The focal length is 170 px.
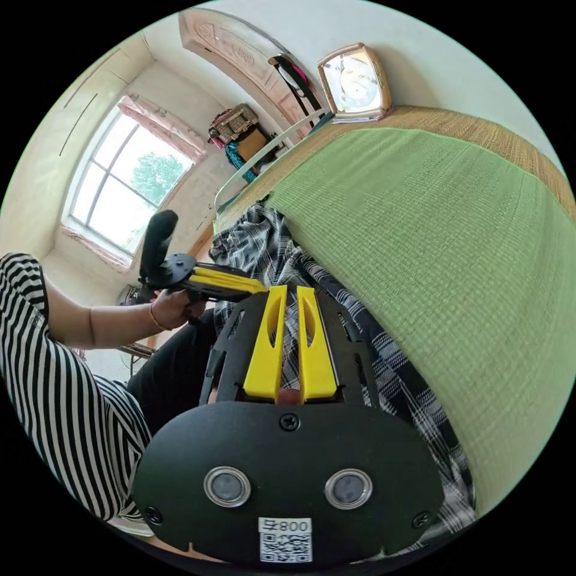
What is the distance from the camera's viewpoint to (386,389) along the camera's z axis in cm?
11.9

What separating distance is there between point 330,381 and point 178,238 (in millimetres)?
3216

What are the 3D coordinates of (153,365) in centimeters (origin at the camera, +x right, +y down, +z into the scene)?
(-28.3, 15.3, 27.2)

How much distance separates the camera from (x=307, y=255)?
25.2cm

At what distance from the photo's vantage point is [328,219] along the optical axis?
27.6cm

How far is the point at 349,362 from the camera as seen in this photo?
69mm

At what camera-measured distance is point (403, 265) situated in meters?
0.169

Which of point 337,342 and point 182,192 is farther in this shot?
point 182,192

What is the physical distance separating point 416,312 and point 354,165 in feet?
1.157

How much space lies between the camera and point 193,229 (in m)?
2.471

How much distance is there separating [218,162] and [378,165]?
259.0cm

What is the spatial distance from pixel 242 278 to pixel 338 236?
15.9 cm

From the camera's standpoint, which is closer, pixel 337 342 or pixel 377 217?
pixel 337 342

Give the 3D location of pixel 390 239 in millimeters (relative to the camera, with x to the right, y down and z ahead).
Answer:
(138, -71, 191)

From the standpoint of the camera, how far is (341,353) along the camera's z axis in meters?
0.072

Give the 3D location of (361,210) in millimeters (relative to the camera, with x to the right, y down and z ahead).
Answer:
(123, -134, 240)

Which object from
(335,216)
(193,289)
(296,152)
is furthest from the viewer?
(296,152)

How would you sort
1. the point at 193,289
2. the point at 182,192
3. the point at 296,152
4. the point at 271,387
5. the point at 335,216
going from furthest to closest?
the point at 182,192 → the point at 296,152 → the point at 335,216 → the point at 193,289 → the point at 271,387

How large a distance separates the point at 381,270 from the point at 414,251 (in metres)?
0.051

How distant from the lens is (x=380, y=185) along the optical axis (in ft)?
0.772

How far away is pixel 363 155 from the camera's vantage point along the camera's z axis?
0.982ft

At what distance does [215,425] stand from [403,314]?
18.1 centimetres

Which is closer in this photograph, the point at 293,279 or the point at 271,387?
the point at 271,387
